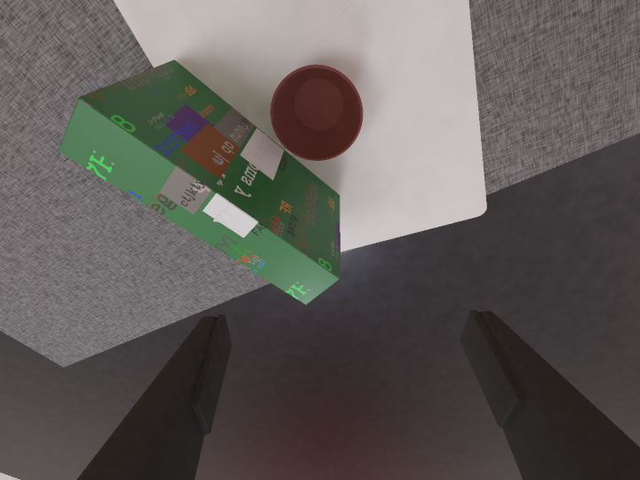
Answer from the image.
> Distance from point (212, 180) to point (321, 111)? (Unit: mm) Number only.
169
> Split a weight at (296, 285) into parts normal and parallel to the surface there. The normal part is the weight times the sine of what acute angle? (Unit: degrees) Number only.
90
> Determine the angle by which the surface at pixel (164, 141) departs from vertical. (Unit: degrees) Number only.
0
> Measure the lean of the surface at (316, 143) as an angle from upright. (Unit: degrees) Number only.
26
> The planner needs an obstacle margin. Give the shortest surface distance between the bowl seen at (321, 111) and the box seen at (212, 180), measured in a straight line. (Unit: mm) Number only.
21
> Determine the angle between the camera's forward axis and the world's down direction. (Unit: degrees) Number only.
37
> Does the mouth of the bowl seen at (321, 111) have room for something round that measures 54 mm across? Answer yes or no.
yes
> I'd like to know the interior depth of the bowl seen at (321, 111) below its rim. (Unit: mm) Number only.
44
